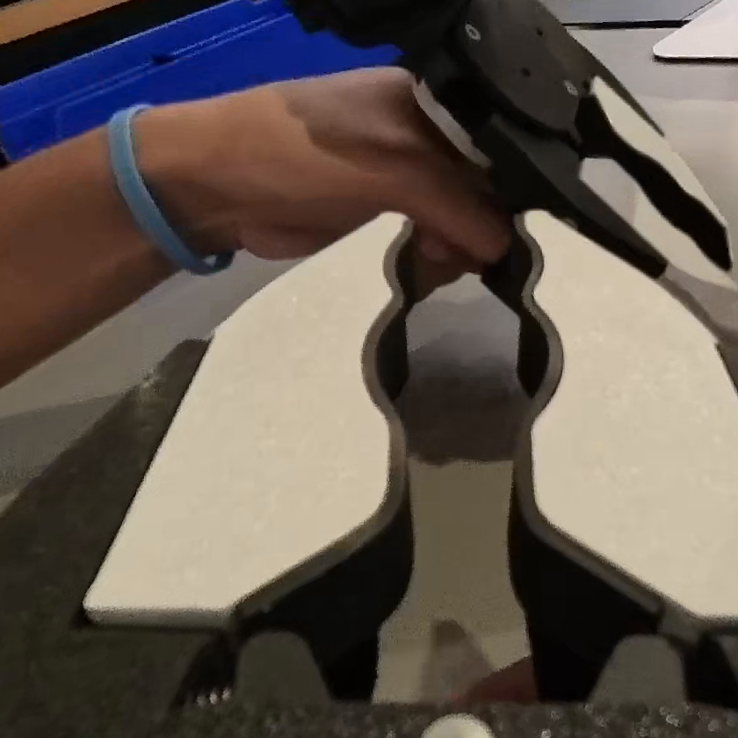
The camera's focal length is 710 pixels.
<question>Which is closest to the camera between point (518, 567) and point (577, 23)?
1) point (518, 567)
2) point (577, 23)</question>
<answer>1)</answer>
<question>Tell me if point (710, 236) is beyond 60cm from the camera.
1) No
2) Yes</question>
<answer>1)</answer>
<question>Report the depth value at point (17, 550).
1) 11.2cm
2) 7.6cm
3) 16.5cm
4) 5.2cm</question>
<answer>2)</answer>
